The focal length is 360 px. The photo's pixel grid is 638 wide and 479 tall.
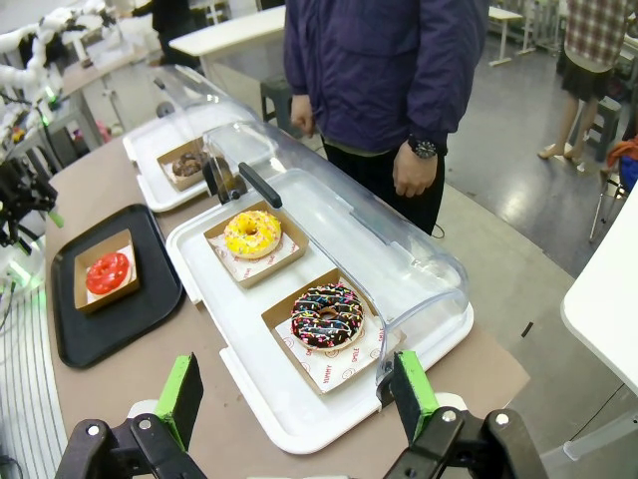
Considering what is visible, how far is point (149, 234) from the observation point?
2.179 feet

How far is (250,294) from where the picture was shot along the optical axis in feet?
1.750

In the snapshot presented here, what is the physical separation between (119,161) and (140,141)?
0.304 feet

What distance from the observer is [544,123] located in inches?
90.09

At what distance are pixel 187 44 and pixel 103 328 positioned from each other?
5.285ft

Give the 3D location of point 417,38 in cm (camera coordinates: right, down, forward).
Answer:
(17.5, -37.4, 55.9)

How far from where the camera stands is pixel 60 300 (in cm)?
57.6

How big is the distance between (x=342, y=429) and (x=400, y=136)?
58.9 centimetres

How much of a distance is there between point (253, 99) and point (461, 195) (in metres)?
1.818

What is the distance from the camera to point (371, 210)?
1.315 ft

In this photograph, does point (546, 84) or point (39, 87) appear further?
point (546, 84)

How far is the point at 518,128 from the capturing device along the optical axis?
2.252 metres

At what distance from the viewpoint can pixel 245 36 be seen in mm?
1459

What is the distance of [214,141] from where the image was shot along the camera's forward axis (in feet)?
1.646

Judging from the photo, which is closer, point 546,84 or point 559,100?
point 559,100

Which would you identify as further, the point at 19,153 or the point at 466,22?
the point at 19,153

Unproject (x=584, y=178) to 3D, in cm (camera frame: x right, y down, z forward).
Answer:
(168.4, -43.6, 183.1)
